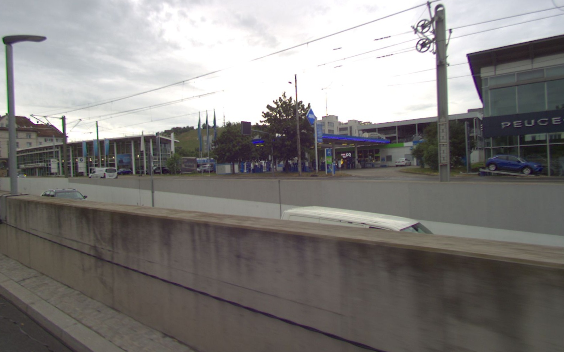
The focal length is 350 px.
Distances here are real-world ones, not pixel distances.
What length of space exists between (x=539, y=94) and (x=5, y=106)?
46.6 m

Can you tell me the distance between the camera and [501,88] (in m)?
39.1

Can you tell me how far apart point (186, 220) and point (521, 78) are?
34.9 m

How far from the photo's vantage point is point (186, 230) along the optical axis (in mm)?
16437

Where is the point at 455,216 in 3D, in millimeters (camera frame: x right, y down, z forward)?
(4804, 1091, 10234)

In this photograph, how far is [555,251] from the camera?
8988 mm

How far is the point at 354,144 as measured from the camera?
2676 inches

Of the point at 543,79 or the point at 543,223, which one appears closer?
the point at 543,223

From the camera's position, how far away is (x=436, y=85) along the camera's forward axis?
46.7 ft

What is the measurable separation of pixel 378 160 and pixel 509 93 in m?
42.3

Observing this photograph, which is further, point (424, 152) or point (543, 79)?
point (424, 152)

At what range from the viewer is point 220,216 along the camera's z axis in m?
15.9

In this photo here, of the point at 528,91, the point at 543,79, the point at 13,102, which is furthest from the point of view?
the point at 528,91

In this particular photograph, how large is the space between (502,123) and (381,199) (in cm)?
3148

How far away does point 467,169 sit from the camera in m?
39.8

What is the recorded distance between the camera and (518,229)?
30.8ft

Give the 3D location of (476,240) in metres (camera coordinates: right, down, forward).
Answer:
(5.22, 1.68, 9.97)

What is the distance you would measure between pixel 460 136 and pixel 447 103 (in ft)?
89.5

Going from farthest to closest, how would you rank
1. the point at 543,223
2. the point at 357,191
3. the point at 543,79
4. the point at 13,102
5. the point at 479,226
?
the point at 543,79 > the point at 357,191 > the point at 479,226 > the point at 543,223 > the point at 13,102

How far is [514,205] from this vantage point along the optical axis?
31.0 ft

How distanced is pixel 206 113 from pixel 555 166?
141 ft

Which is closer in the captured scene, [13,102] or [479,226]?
[13,102]

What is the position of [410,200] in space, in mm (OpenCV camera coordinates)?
(3828, 714, 10929)
